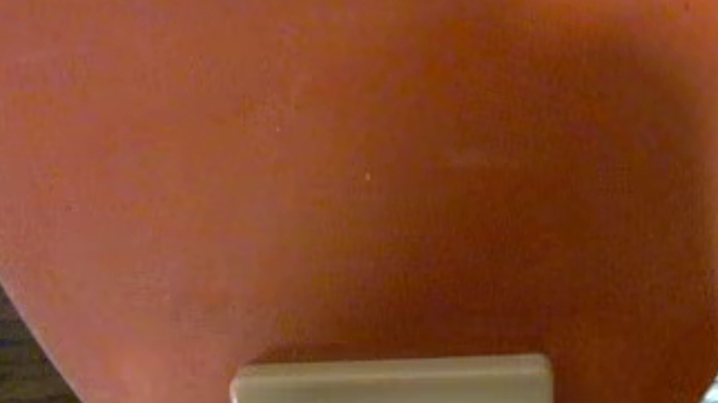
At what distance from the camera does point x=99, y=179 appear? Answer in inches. roughly 3.1 in
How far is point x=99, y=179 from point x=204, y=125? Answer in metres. roughly 0.013 m
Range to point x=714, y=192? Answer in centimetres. roughly 6.9 cm
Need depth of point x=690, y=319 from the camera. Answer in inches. roughly 2.8 in
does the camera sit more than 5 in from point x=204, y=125 no
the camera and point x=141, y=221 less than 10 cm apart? yes
